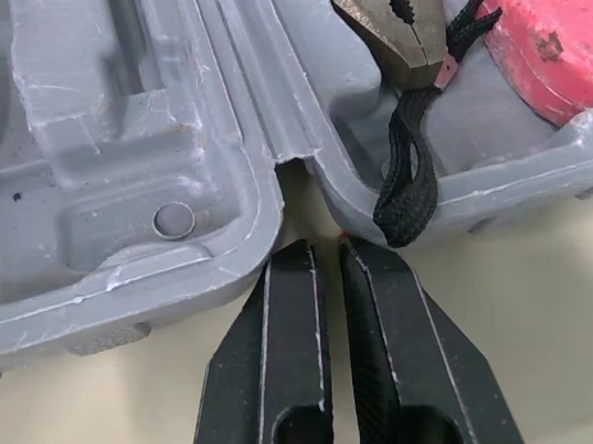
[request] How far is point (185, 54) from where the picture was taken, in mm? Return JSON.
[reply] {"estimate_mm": 93}
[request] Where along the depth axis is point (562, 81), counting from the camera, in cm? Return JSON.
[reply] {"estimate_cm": 9.8}
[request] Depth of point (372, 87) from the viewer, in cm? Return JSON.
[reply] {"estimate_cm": 9.4}
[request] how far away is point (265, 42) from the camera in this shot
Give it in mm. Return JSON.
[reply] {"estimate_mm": 93}
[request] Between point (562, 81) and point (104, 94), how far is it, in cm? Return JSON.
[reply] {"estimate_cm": 8.6}
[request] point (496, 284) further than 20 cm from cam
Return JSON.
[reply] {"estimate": false}
